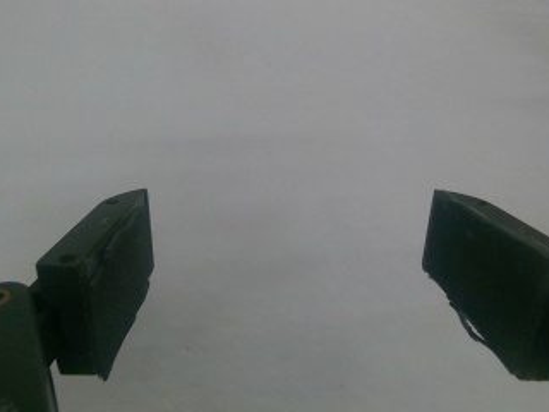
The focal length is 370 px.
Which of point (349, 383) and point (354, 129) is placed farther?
point (354, 129)

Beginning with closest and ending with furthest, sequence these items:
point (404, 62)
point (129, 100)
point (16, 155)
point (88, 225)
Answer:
point (88, 225) < point (16, 155) < point (129, 100) < point (404, 62)

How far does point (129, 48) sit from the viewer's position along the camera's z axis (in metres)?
0.19

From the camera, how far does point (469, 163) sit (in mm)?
195

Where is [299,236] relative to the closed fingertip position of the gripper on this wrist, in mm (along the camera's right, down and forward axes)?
(7, 10, 41)

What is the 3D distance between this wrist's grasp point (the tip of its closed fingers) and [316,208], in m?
0.05

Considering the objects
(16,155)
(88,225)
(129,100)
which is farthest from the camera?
(129,100)

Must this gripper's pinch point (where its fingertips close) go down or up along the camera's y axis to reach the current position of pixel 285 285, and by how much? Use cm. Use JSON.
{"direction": "down", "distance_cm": 2.8}

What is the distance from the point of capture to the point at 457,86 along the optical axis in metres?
0.23

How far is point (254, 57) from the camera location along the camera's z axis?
0.21 m

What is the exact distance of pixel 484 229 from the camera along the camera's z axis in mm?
84

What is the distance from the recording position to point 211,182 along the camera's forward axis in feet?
0.52

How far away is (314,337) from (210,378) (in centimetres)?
3.9

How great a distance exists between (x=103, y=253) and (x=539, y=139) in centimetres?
23.8

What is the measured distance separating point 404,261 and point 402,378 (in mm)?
45

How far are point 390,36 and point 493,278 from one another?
20.8cm

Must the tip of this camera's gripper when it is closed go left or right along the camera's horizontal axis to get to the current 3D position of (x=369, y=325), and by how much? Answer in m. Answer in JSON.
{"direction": "right", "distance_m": 0.032}

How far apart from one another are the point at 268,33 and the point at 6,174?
159 millimetres

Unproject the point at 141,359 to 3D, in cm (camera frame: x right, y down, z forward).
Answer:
(-4.3, 5.0, 11.7)

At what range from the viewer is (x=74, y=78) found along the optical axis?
0.17m

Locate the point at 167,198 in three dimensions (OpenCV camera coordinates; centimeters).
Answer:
(-4.4, -0.3, 15.0)

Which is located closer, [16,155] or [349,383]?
[349,383]

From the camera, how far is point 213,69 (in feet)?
0.64

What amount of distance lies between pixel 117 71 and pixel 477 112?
199 millimetres

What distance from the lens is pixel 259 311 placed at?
0.13 metres

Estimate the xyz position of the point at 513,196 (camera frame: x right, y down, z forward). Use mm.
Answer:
(116, -5, 188)

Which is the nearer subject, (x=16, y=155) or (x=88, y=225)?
(x=88, y=225)
